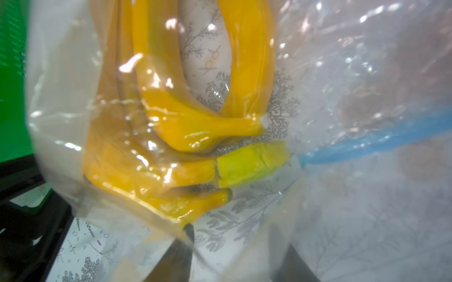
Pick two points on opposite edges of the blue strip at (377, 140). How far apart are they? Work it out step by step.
True size ~ 1.2 cm
Endpoints: (374, 131), (380, 150)
Apparent size = sqrt((380 - 374)**2 + (150 - 131)**2) = 20 px
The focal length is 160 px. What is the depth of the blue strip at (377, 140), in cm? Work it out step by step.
Distance = focal length * true size / apparent size = 160 * 1.2 / 20 = 9.6 cm
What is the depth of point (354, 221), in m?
0.100
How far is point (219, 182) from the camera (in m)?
0.106
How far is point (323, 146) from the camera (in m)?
0.106
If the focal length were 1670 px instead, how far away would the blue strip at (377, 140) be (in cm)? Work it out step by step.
Distance = focal length * true size / apparent size = 1670 * 1.2 / 20 = 100.2 cm
